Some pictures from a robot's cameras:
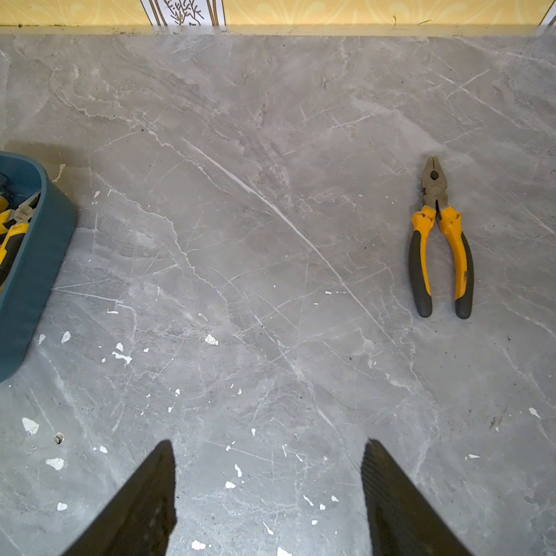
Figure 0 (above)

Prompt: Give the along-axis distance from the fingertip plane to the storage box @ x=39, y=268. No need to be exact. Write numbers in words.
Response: Ten inches.

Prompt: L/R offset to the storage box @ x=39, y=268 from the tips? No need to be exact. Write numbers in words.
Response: Left ten inches.

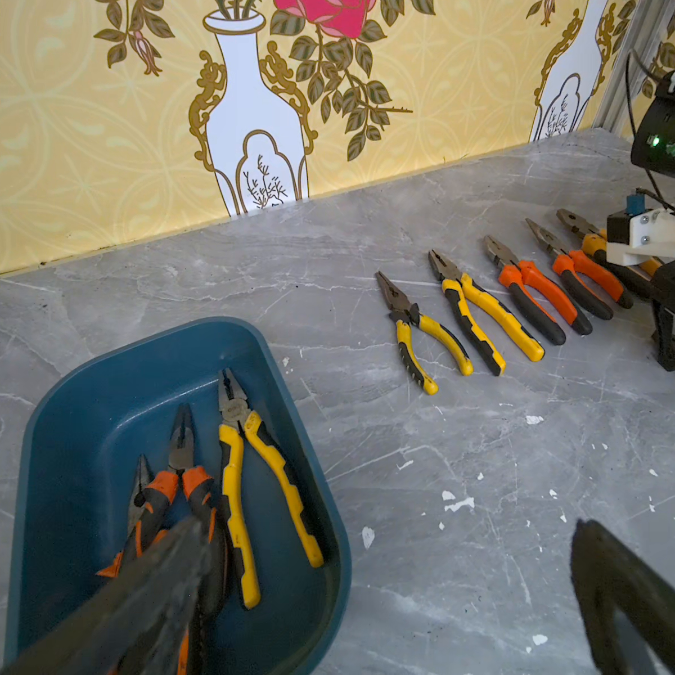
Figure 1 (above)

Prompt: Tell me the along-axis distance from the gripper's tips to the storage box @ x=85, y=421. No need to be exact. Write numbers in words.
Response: Seven inches.

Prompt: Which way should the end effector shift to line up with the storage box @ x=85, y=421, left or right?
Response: Left.

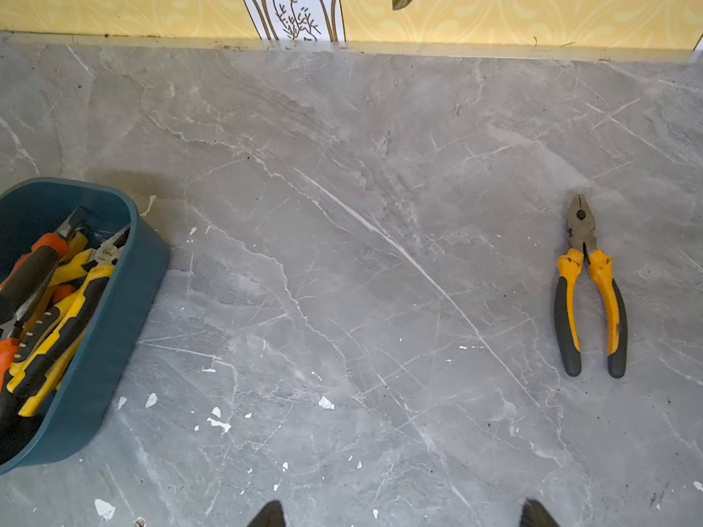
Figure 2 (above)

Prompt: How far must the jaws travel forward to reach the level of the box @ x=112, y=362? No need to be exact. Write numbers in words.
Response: Nine inches.

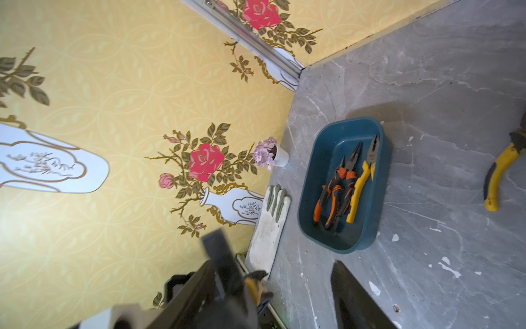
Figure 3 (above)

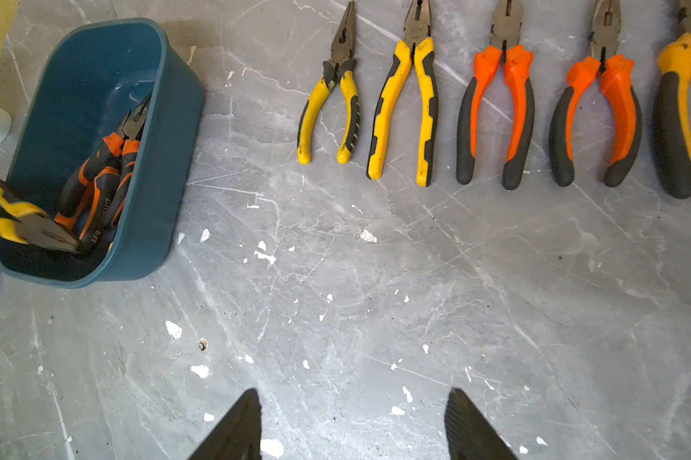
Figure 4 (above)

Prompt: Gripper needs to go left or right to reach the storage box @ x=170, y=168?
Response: Left.

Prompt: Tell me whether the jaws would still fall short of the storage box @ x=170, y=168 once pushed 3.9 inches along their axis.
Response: Yes.

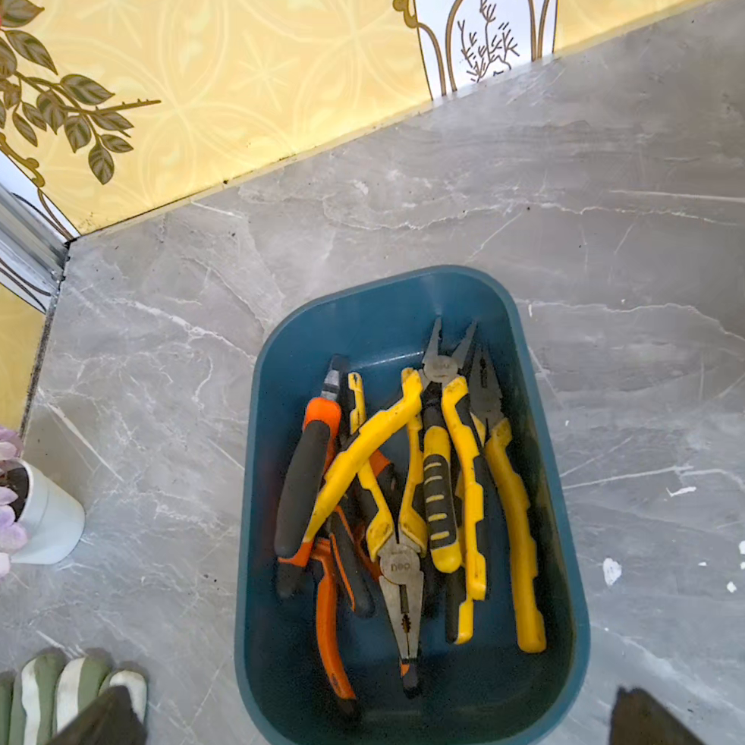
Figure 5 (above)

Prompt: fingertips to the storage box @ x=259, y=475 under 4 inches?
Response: No.

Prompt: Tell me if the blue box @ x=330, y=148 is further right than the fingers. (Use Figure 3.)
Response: Yes.

